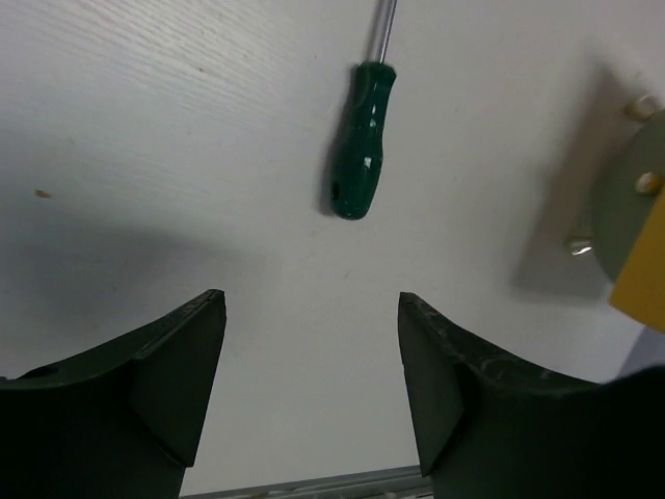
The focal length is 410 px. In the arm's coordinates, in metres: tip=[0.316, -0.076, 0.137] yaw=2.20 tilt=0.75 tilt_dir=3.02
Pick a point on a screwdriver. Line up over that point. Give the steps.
Screwdriver: pixel (358, 156)
Going straight down, the gripper lands at: (209, 220)
Offset right in the image ~ 0.089 m
Offset up in the image ~ 0.034 m
Image right, in the arm's axes = (cos(yaw), sin(yaw)) = (cos(2.20), sin(2.20)) = (-0.589, 0.808)
Image up, in the arm's axes = (-sin(yaw), cos(yaw)) = (-0.808, -0.589)
Move = offset right * image right + offset up * image up = 0.089 * (-0.589, 0.808) + 0.034 * (-0.808, -0.589) = (-0.080, 0.052) m
New position = tip + move = (0.316, -0.076) + (-0.080, 0.052) = (0.236, -0.024) m
Length of the move = sqrt((-0.080)**2 + 0.052**2) = 0.095 m
Already lined up (within 0.02 m)? 0.095 >= 0.02, so no
